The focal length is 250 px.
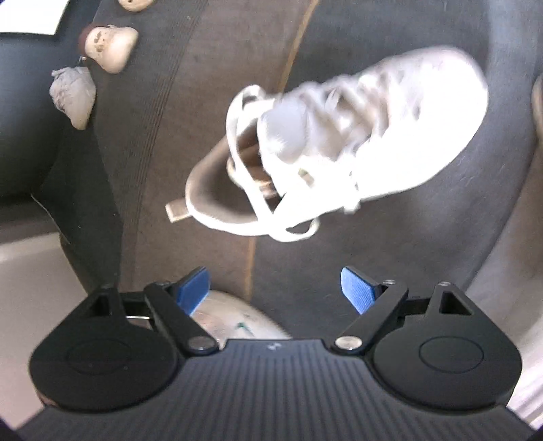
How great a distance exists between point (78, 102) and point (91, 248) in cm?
37.9

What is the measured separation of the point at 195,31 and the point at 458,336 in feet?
1.451

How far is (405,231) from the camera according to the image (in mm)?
219

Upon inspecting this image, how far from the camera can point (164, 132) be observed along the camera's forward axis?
13.85 inches

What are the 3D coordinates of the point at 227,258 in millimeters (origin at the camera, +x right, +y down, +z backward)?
(-65, 55, -322)

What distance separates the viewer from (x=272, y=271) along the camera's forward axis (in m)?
0.293

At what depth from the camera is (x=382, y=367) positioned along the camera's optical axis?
0.159 feet

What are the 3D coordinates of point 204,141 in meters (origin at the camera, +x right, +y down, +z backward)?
(-0.096, -0.097, -0.315)

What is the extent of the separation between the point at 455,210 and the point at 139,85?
1.684 ft

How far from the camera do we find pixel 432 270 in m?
0.210

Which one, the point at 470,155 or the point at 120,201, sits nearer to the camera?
the point at 470,155

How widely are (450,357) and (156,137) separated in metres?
0.426

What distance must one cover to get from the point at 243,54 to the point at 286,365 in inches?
12.85

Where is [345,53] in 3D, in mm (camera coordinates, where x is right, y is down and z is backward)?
(70, -167, -218)

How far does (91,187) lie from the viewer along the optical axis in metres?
0.501

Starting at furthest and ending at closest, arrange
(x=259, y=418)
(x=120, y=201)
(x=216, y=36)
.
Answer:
(x=120, y=201) → (x=216, y=36) → (x=259, y=418)

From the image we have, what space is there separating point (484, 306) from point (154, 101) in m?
0.535

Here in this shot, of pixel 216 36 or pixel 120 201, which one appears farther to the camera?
pixel 120 201

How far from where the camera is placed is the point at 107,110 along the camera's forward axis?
439 mm

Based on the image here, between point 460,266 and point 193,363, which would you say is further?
point 460,266

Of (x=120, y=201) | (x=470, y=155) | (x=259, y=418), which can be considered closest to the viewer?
(x=259, y=418)

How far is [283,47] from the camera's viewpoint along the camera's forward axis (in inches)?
9.75

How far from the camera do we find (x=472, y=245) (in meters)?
0.189
